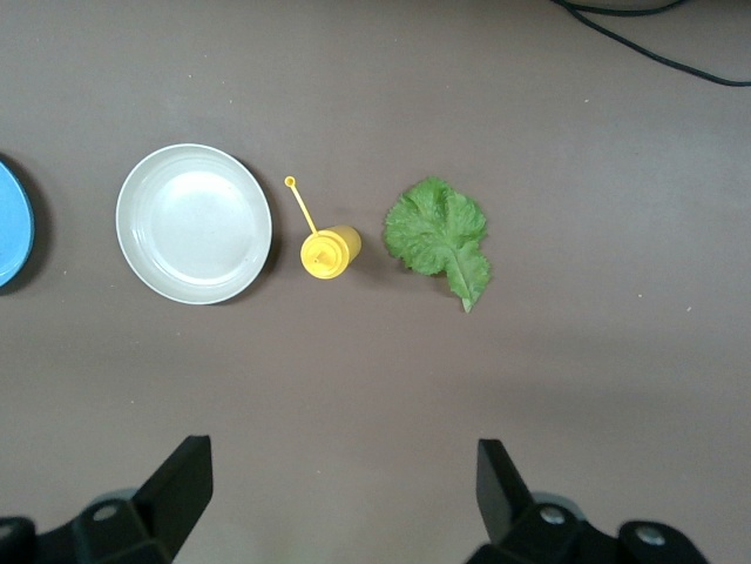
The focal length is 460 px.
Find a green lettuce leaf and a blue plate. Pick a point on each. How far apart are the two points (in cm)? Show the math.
Green lettuce leaf: pixel (437, 229), depth ≈ 56.0 cm
Blue plate: pixel (17, 217), depth ≈ 58.3 cm
Difference in the image plane ≈ 54.1 cm
Depth difference = 58.3 − 56.0 = 2.3 cm
Total distance = √(difference in the image plane² + depth difference²) = √(54.1² + 2.3²) = 54.1 cm
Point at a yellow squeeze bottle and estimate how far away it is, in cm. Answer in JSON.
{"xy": [330, 249], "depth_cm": 43.2}
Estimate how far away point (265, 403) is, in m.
0.623
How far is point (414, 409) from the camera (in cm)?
61.2
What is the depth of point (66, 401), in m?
0.638
